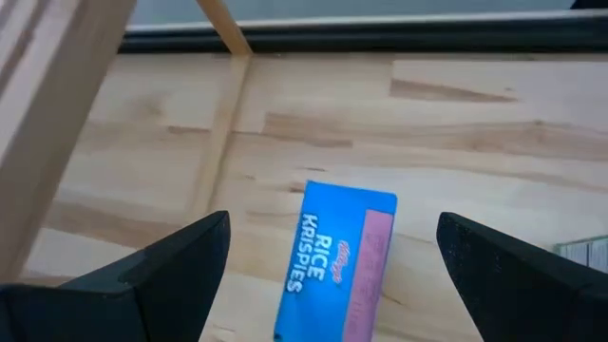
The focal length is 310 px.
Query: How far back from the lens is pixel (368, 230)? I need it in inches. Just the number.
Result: 5.3
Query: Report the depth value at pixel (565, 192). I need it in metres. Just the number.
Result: 0.222
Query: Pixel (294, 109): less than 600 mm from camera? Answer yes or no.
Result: Yes.
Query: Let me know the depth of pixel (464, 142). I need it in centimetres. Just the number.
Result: 25.3
